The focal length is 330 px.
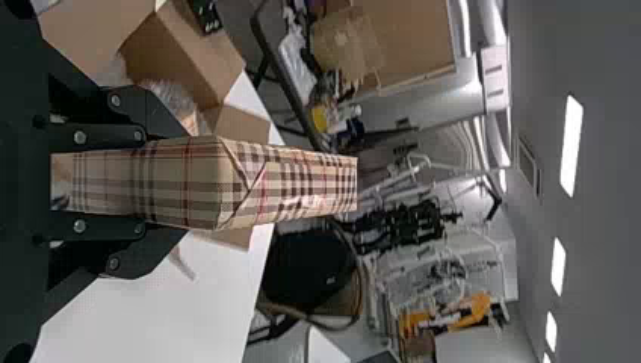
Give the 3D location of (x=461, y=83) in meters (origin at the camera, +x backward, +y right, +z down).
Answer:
(-5.148, 2.144, -1.514)

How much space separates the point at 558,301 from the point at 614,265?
230.9 centimetres

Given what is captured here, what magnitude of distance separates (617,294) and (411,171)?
2630 millimetres

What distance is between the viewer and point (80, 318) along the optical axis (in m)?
0.31

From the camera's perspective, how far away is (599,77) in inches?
113.03

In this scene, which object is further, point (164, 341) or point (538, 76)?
point (538, 76)

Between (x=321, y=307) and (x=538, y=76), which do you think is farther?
(x=538, y=76)

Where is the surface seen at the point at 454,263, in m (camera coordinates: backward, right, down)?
(-3.890, 1.529, 0.998)

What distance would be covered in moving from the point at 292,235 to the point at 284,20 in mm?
955

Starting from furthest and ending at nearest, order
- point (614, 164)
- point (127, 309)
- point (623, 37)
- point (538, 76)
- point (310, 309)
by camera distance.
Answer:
1. point (538, 76)
2. point (614, 164)
3. point (623, 37)
4. point (310, 309)
5. point (127, 309)

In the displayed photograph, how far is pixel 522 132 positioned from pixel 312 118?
14.774ft

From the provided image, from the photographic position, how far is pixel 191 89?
1.434 feet

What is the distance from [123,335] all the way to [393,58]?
3.58 m

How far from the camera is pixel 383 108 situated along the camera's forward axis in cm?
535.1

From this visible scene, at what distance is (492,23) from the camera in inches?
147.91

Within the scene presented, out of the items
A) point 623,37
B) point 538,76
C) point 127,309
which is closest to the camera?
point 127,309

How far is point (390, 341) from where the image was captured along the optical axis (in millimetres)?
4506

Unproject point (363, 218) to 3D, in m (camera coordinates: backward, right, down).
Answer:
(-3.144, 0.362, 0.369)

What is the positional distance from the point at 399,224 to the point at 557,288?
3835mm

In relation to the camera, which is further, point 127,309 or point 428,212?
point 428,212

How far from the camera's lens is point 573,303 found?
4805 millimetres

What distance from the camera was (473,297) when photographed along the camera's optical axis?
18.233 feet

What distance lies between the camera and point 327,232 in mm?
1495
